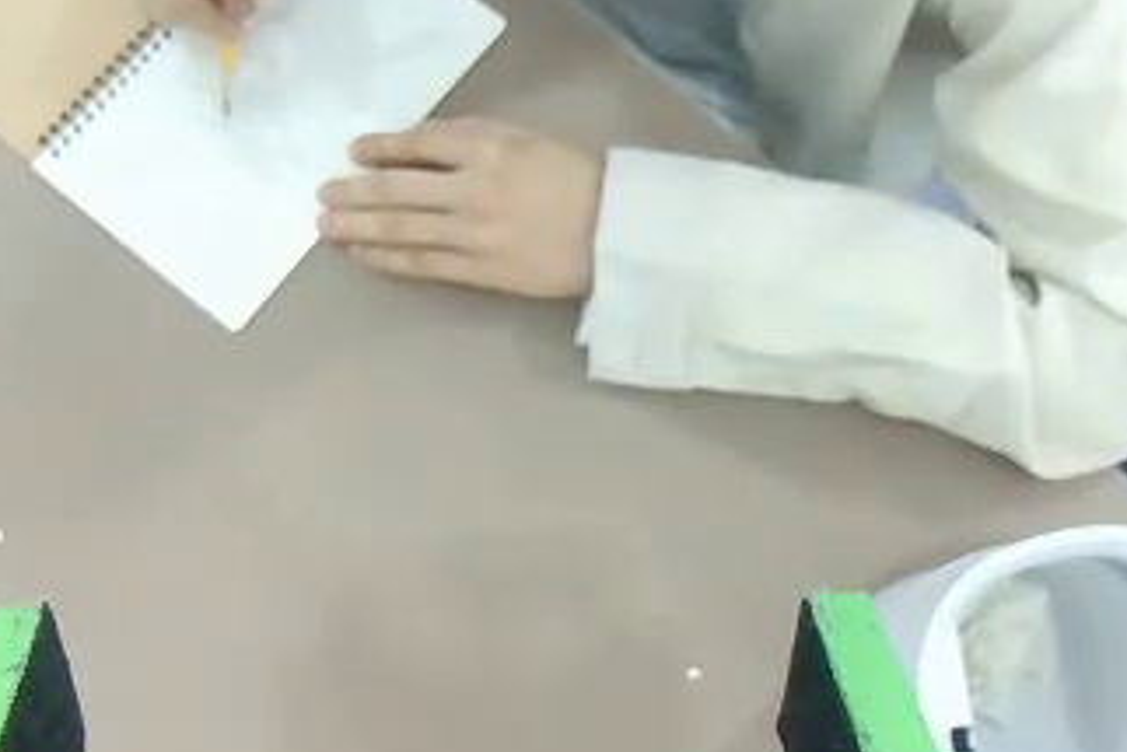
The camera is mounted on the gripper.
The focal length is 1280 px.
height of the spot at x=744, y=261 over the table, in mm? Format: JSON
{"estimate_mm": 57}
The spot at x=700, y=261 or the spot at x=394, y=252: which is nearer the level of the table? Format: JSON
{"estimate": "spot at x=394, y=252"}
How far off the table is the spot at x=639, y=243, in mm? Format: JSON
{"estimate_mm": 52}
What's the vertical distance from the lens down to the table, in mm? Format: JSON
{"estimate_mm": 569}
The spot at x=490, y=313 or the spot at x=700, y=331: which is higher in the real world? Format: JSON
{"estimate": "spot at x=700, y=331"}
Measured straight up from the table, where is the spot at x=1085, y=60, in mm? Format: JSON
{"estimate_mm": 130}
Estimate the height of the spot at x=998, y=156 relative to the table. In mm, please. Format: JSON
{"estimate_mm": 90}
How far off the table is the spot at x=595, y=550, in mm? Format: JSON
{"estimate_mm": 0}
